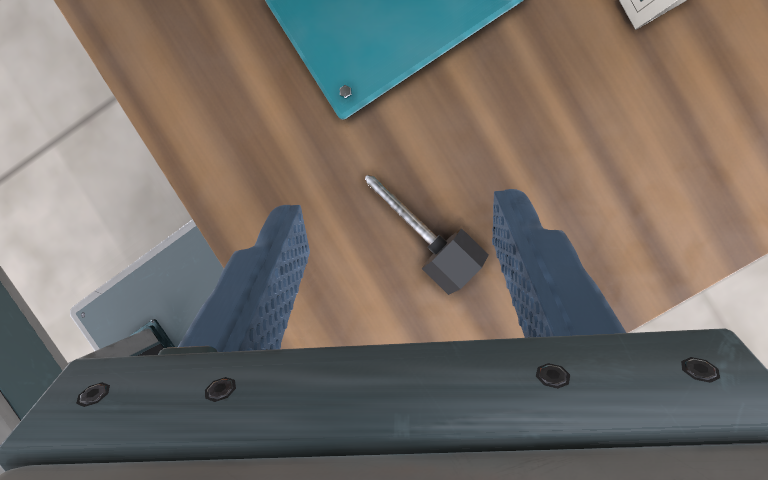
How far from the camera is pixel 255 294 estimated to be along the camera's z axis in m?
0.117

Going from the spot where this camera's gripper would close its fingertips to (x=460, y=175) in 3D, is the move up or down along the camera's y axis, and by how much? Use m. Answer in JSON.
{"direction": "up", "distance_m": 0.043}

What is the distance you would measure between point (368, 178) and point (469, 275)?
101 mm

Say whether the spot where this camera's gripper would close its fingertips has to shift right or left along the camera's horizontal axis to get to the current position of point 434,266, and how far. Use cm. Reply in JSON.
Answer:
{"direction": "right", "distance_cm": 3.1}

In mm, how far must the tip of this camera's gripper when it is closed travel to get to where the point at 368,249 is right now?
205

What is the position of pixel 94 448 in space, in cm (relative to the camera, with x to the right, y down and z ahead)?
(-4.0, 2.9, 6.5)

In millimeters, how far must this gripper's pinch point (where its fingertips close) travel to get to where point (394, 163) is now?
206

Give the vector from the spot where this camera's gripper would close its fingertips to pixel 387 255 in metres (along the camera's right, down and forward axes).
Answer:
(-0.002, 0.018, 0.203)

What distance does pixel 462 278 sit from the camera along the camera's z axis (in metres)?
0.327

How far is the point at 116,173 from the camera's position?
4.054 feet

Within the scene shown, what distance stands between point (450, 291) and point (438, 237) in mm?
40

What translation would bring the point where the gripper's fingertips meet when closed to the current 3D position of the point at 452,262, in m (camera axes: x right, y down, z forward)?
(0.043, 0.022, 0.163)

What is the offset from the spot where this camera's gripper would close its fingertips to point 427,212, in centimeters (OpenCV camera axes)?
(2.9, -1.5, 19.9)

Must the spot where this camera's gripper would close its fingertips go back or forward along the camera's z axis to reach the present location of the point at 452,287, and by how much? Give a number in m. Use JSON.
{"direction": "forward", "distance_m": 0.171}

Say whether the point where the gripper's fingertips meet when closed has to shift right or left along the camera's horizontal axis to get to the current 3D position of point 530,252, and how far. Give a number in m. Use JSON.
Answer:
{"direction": "right", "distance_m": 0.033}

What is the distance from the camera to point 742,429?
58 mm

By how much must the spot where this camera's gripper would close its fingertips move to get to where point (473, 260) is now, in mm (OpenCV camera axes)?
(58, 20, 162)

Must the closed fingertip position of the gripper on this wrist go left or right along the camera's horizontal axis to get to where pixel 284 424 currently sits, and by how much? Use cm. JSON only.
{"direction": "left", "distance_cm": 1.9}

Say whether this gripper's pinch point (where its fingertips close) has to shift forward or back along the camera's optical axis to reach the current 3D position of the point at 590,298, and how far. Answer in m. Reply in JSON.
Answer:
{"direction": "back", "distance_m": 0.061}

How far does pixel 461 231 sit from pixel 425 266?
0.120ft
